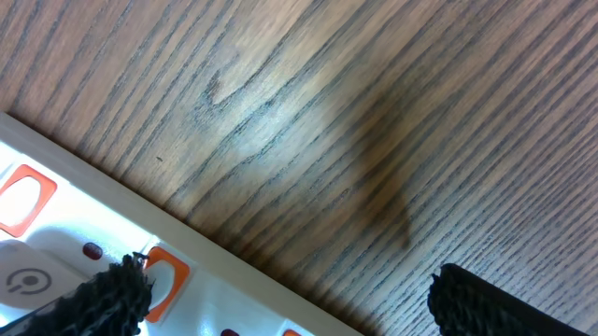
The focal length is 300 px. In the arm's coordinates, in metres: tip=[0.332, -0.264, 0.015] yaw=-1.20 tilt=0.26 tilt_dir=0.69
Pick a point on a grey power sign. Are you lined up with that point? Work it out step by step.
Grey power sign: pixel (27, 279)
Spot straight below the gripper: (301, 244)
Offset right in the image ≈ -0.070 m
Offset up in the image ≈ 0.007 m (as if seen from straight overhead; perspective puts the point's pixel below the landing spot)
Image right, in the arm's axes = (cos(yaw), sin(yaw)) = (cos(-1.20), sin(-1.20)) = (0.362, -0.932)
Image up, in the arm's axes = (-sin(yaw), cos(yaw)) = (0.932, 0.362)
Move = offset right × image right + offset up × image up = -0.070 × (0.362, -0.932) + 0.007 × (0.932, 0.362) = (-0.019, 0.068) m
Target = tip + move = (0.332, -0.264) + (-0.019, 0.068) = (0.313, -0.196) m
Length of the move = √((-0.019)² + 0.068²) = 0.071 m
Lined up (within 0.02 m)? 0.071 ≥ 0.02, so no
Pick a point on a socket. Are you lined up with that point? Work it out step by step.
Socket: pixel (84, 219)
Spot straight below the gripper: (301, 244)
Offset right in the image ≈ -0.072 m
Offset up in the image ≈ 0.015 m
Image right, in the arm's axes = (cos(yaw), sin(yaw)) = (cos(-1.20), sin(-1.20)) = (0.362, -0.932)
Image up, in the arm's axes = (-sin(yaw), cos(yaw)) = (0.932, 0.362)
Move = offset right × image right + offset up × image up = -0.072 × (0.362, -0.932) + 0.015 × (0.932, 0.362) = (-0.012, 0.073) m
Target = tip + move = (0.332, -0.264) + (-0.012, 0.073) = (0.320, -0.191) m
Length of the move = √((-0.012)² + 0.073²) = 0.074 m
Lined up (within 0.02 m)? 0.074 ≥ 0.02, so no
